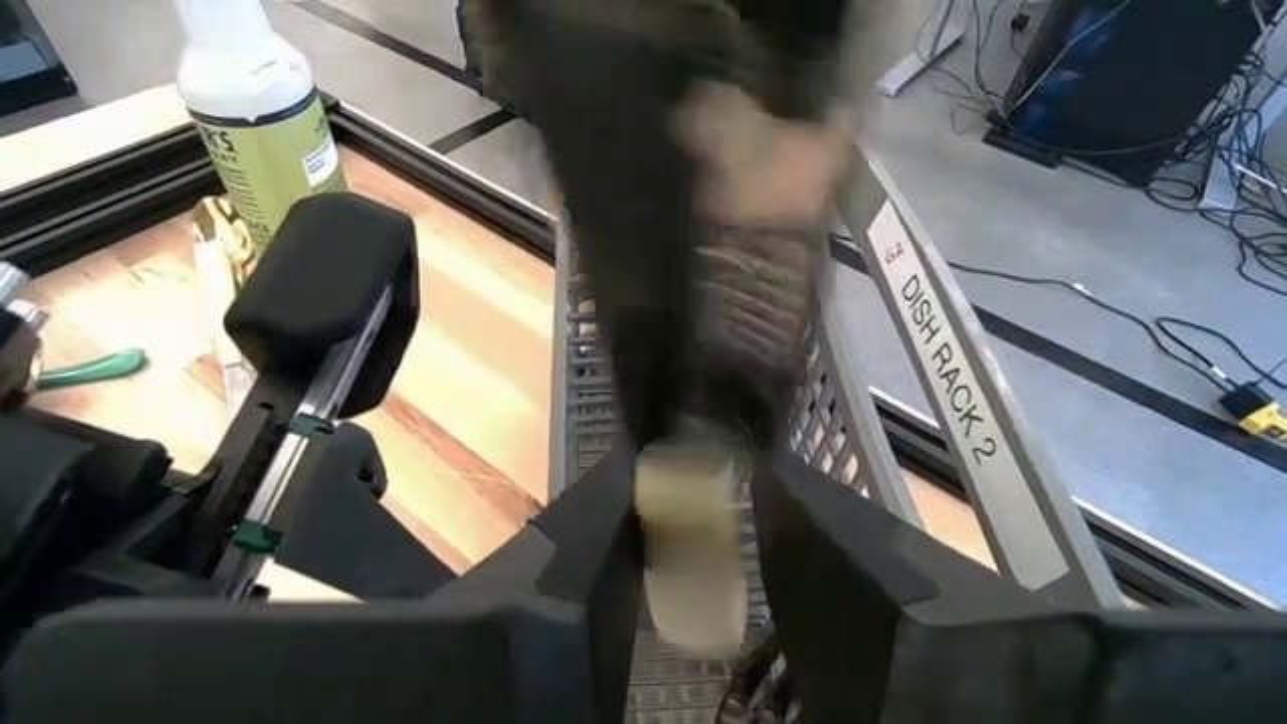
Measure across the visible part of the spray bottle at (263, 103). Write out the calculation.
True size: about 6.7 cm
Edges: (201, 133), (312, 80)
Size in the image = sqrt((312 - 201)^2 + (133 - 80)^2) = 123 px
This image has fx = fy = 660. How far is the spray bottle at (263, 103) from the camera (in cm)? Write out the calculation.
Distance = focal length * true size / size in the image = 660 * 6.7 / 123 = 36.0 cm
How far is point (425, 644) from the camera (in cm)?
3.4
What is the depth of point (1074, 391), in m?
1.38
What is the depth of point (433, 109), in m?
1.93
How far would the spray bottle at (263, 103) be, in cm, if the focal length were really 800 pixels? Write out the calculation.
Distance = focal length * true size / size in the image = 800 * 6.7 / 123 = 43.6 cm
